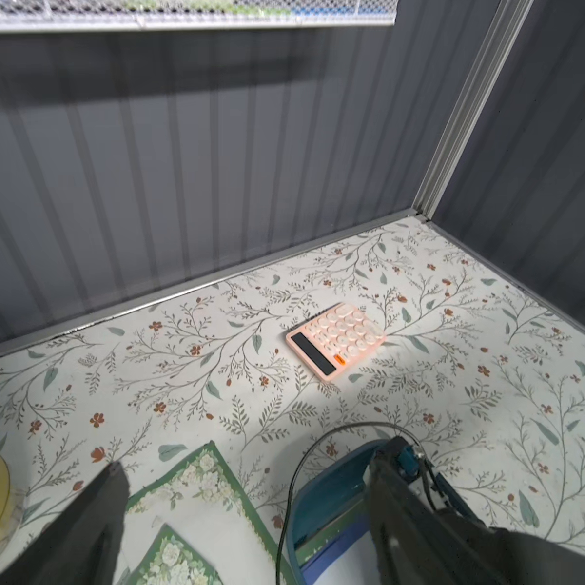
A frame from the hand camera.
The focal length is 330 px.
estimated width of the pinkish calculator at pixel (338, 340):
8.8 cm.
